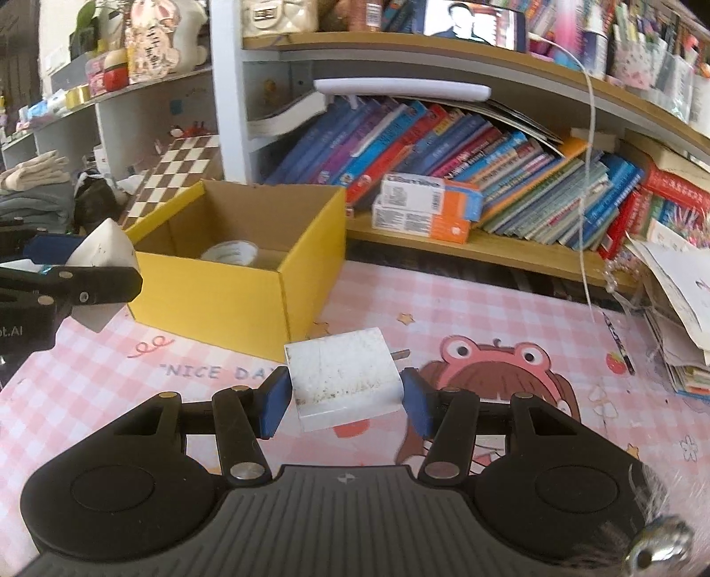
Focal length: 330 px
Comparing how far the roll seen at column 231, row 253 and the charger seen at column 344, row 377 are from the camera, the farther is the roll.
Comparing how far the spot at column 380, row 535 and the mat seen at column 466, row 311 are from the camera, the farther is the mat seen at column 466, row 311.
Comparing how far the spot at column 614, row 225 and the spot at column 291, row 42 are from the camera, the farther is the spot at column 614, row 225.
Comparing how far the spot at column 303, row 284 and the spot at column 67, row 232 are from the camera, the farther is the spot at column 67, row 232.
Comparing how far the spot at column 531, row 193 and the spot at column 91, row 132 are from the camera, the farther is the spot at column 91, row 132.
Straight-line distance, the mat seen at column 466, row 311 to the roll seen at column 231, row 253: 33.5 centimeters.
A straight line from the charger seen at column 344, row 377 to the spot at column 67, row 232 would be 58.9 centimeters long.
